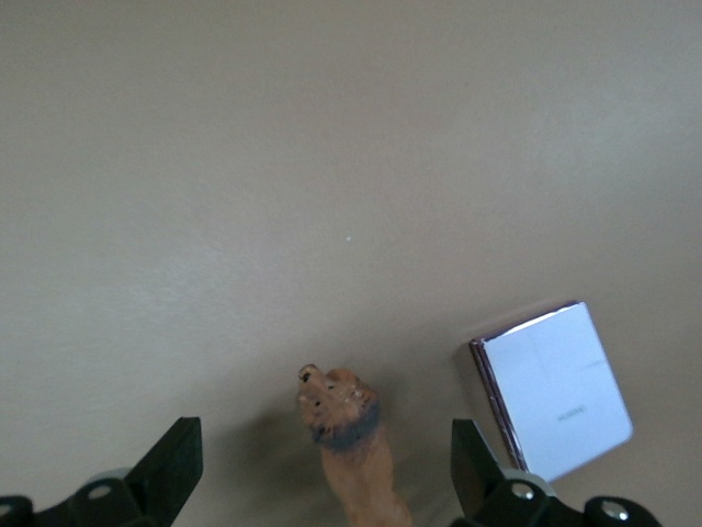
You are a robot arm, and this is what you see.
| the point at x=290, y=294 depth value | 9.4 inches. |
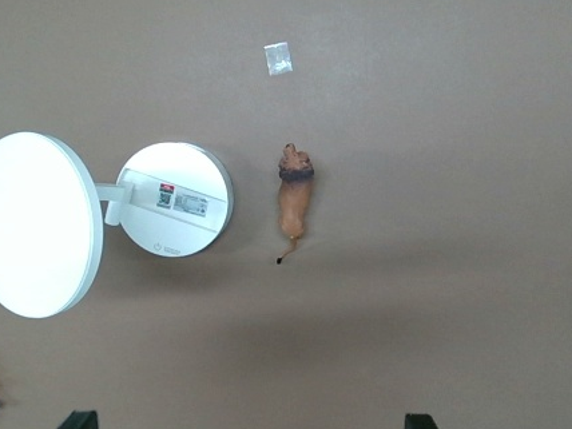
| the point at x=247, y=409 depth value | 23.1 inches. |
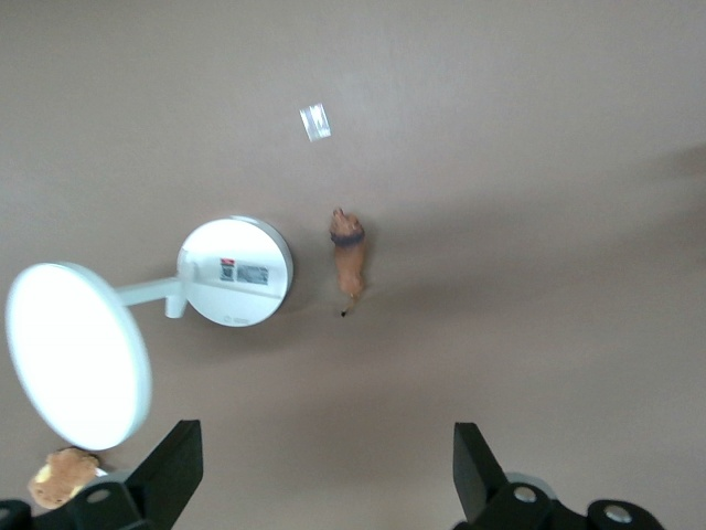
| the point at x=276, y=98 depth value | 17.2 inches. |
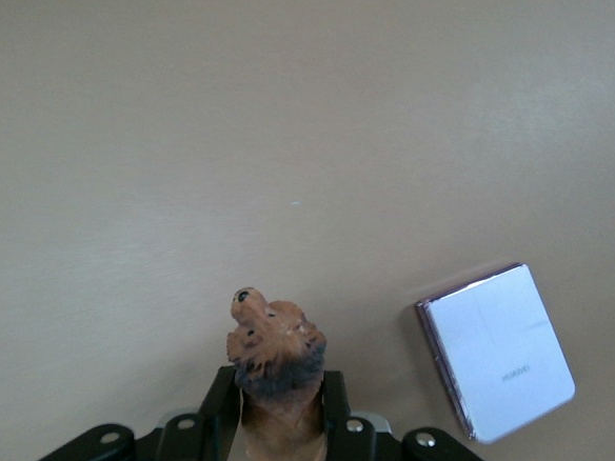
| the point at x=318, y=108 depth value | 10.0 inches. |
